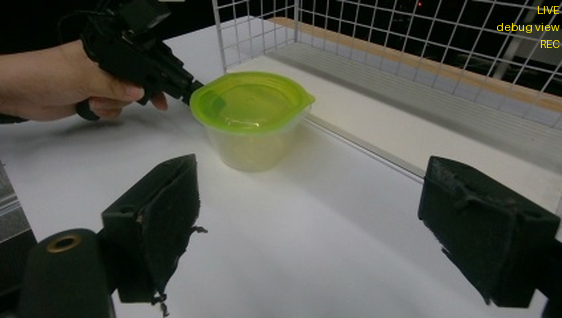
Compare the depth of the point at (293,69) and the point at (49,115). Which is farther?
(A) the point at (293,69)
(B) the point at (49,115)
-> (A) the point at (293,69)
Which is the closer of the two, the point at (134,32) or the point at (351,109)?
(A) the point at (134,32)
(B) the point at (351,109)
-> (A) the point at (134,32)
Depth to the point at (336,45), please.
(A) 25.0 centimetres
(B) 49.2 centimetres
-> (B) 49.2 centimetres
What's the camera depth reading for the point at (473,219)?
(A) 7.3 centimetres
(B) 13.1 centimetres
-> (A) 7.3 centimetres
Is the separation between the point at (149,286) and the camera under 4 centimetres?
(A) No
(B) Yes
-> (A) No
